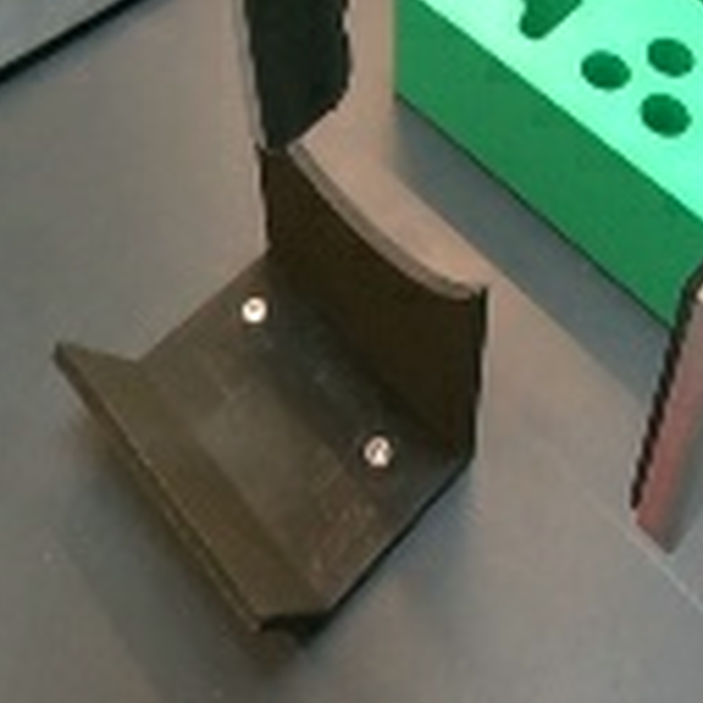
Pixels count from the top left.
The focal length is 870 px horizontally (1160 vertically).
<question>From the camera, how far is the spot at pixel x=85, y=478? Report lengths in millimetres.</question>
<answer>344 millimetres</answer>
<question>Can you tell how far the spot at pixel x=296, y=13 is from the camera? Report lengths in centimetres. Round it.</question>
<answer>17 centimetres</answer>
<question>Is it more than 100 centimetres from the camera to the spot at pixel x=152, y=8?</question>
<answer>no</answer>
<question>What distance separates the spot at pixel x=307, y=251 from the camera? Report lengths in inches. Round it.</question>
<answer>14 inches</answer>
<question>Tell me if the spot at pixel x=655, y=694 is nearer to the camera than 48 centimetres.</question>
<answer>yes</answer>
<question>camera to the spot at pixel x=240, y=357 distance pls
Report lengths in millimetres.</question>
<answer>362 millimetres</answer>
